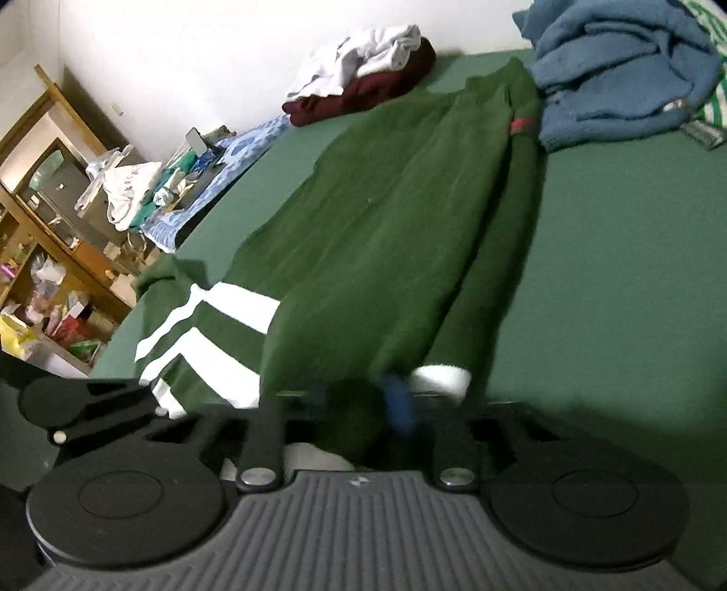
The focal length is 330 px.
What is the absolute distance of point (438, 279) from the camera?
0.196 meters

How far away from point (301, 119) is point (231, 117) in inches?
22.30

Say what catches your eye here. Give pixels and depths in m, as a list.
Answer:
- green sweater (391,218): 0.256 m
- green bed cover (614,282): 0.151 m

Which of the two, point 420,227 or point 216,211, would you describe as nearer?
point 420,227

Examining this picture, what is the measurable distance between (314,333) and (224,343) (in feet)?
0.412

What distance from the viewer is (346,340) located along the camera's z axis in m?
0.189

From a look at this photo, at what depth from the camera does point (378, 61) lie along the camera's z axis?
1.346 ft

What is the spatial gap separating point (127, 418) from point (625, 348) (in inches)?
10.73

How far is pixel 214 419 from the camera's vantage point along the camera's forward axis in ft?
0.259

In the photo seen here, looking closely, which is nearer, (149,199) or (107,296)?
(149,199)

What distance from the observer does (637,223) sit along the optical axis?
160mm

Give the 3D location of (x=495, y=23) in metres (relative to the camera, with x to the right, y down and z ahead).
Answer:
(0.225, -0.460, 0.389)

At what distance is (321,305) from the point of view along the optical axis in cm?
20.8

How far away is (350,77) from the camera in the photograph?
17.04 inches

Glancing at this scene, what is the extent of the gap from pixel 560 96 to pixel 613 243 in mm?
179

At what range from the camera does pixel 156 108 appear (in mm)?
1067

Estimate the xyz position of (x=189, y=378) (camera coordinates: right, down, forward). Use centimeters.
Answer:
(-15.8, 7.4, 27.7)

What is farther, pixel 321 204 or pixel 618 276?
pixel 321 204
